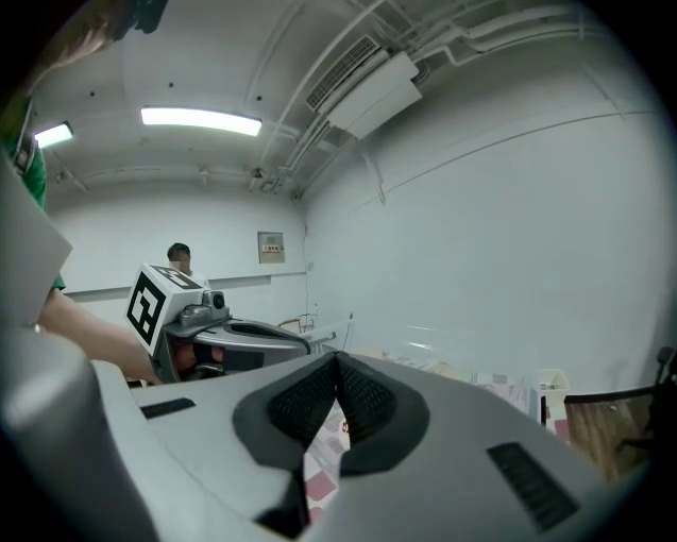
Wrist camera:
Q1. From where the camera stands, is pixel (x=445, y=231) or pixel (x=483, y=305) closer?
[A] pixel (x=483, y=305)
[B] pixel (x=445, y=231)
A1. [A]

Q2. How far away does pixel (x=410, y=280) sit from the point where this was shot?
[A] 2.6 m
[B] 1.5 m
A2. [B]

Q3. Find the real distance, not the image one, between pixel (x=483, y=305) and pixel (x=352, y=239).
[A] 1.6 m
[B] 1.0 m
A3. [A]

